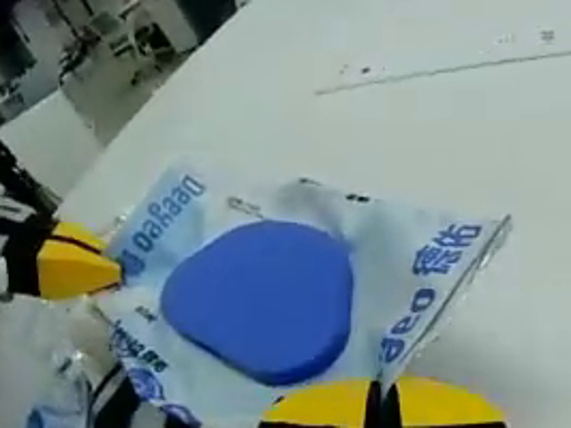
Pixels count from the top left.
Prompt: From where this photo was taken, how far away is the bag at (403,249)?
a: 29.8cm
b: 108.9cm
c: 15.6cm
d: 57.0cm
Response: c

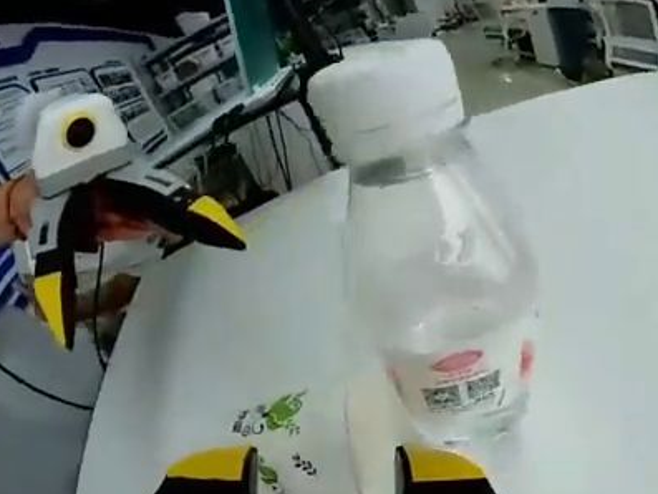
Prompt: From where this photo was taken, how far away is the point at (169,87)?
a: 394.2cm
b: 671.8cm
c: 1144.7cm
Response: a

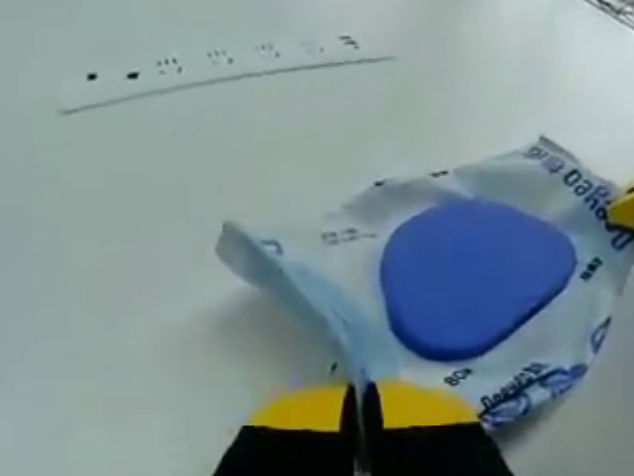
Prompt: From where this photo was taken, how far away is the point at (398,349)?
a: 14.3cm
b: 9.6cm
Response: a

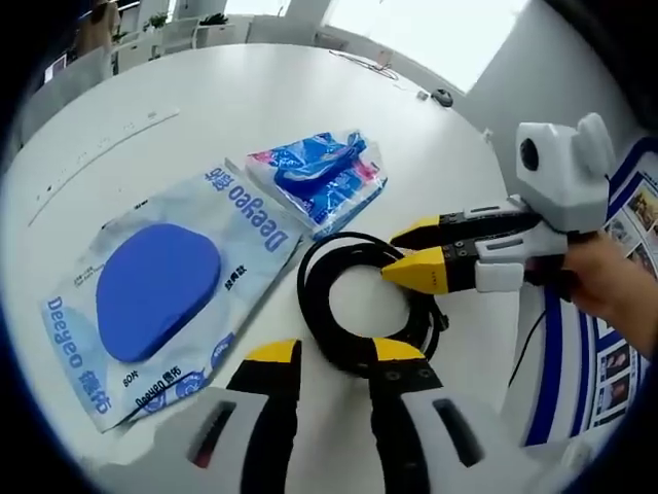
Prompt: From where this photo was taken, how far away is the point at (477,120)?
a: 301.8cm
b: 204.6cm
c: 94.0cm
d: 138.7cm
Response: d

